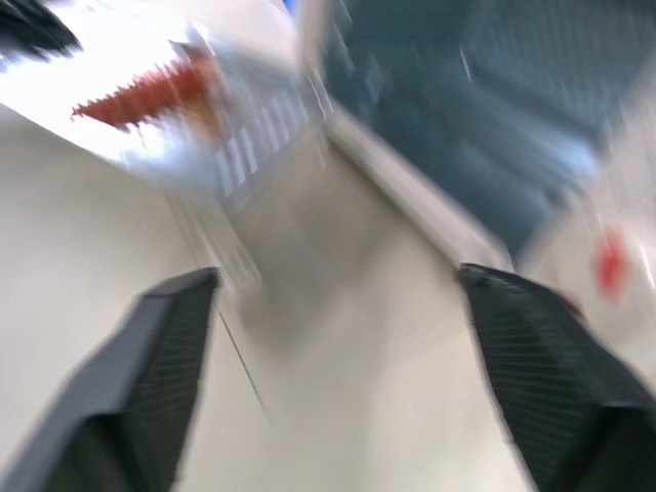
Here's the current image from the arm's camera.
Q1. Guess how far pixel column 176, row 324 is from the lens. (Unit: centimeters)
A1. Estimated at 7.4 centimeters.

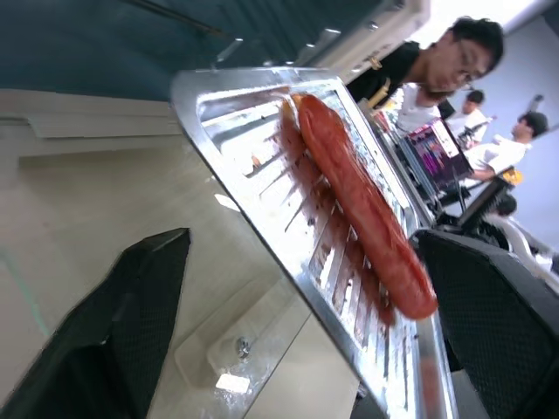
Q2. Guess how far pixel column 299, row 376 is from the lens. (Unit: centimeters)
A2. Estimated at 21.9 centimeters.

